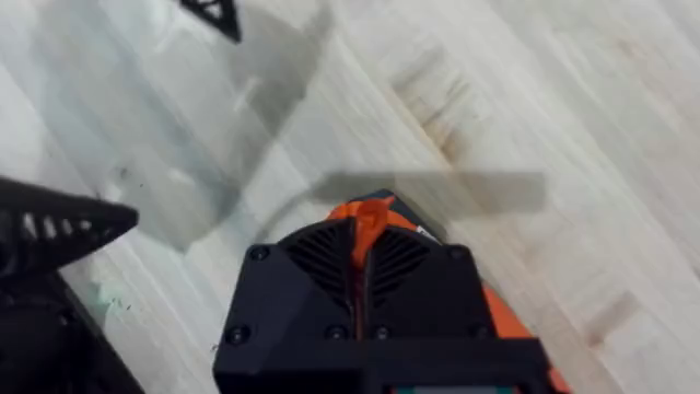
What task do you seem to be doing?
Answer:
Possibly handling an orange item.
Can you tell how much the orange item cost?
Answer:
No, the photo can't show that.
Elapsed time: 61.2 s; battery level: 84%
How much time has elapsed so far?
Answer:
61.2 seconds have elapsed.
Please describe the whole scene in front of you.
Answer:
The view looks down on a pale, wood-grained surface with shadows across it. Black parts with ridged or slotted sections and screws fill the bottom centre, with something bright orange showing between and beside them. More black parts reach in from the left and top, and a greyish, see-through-looking patch with bright glints lies at the upper left.
Taking depth into account, what's the distance between the spot at (376, 206) and the surface at (667, 51), in cm? Return JSON.
Answer:
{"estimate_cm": 25.2}
So is the surface at (404, 329) further from the camera than 22 cm, would you say? Return JSON.
Answer:
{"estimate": false}
The surface at (480, 83) — depth, in cm? Return JSON.
Answer:
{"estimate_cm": 29.0}
Which is more close to camera, the surface at (667, 51) or the spot at (376, 206)? Return JSON.
Answer:
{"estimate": "spot at (376, 206)"}
